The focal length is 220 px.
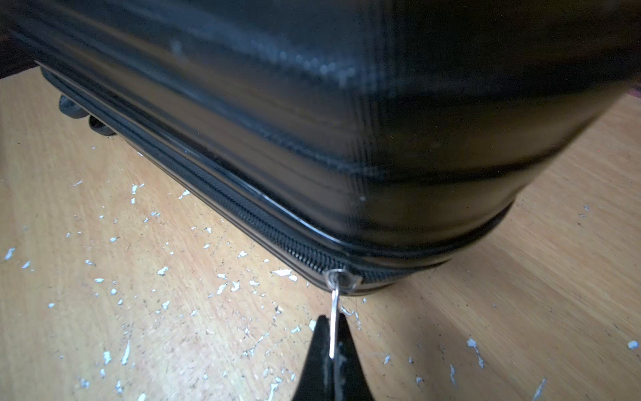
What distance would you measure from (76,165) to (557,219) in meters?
0.514

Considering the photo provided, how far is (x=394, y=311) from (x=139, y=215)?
254 mm

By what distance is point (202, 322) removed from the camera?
17.5cm

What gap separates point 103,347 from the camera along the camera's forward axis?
6.67 inches

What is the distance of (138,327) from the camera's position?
0.575 ft

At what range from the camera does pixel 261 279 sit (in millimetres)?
190

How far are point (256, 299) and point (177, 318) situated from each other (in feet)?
0.205

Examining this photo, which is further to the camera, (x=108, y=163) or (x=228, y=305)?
(x=108, y=163)

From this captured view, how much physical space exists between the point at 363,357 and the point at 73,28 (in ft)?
0.727

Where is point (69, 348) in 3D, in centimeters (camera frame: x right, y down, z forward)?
(-19.0, 10.5, 17.0)

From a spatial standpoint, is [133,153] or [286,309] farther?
[133,153]

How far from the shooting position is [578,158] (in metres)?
0.245

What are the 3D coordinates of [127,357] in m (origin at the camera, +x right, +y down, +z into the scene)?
(-0.143, 0.109, 0.166)

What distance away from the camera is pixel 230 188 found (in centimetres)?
9.8

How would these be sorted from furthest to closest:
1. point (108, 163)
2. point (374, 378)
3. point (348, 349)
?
point (108, 163) → point (374, 378) → point (348, 349)

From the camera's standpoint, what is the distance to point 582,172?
0.773ft

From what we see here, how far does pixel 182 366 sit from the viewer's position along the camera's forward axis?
0.161 m
